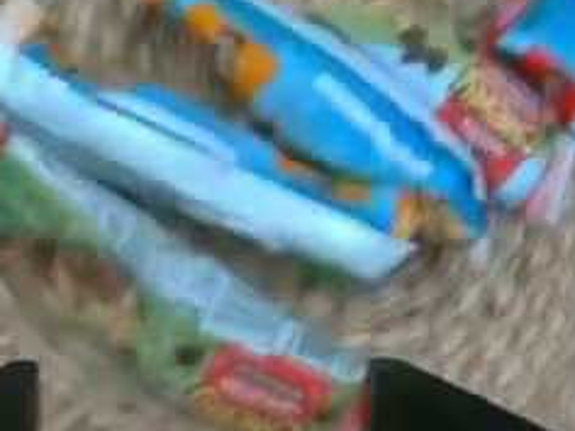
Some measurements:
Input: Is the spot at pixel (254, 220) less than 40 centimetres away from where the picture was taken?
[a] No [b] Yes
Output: b
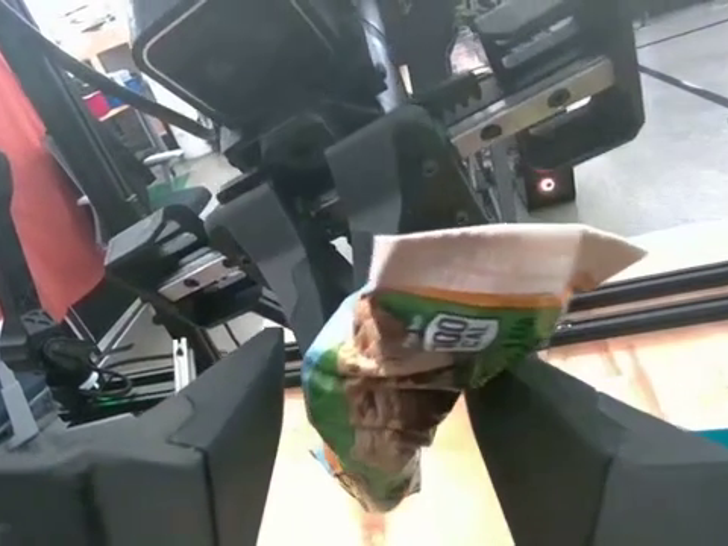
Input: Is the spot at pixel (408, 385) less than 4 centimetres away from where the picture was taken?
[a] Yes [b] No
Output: b
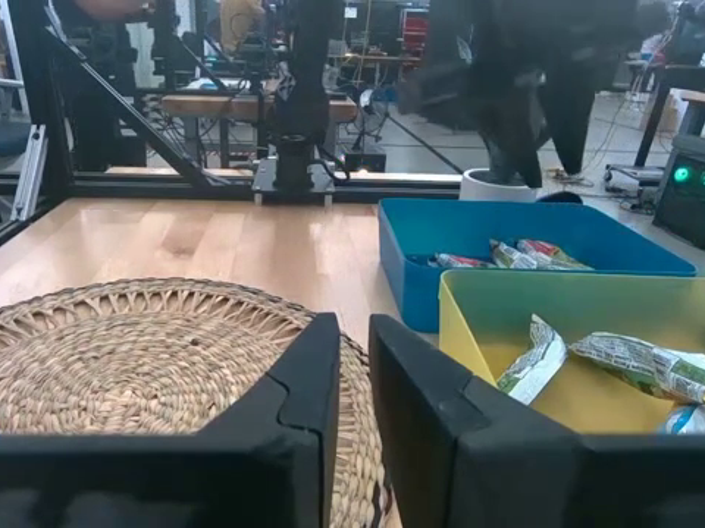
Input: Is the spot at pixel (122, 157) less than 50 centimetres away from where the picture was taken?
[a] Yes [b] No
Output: b
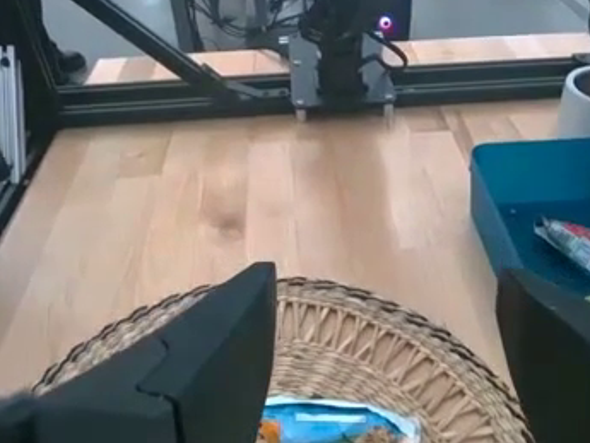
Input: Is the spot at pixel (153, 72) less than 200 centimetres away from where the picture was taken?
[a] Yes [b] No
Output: a
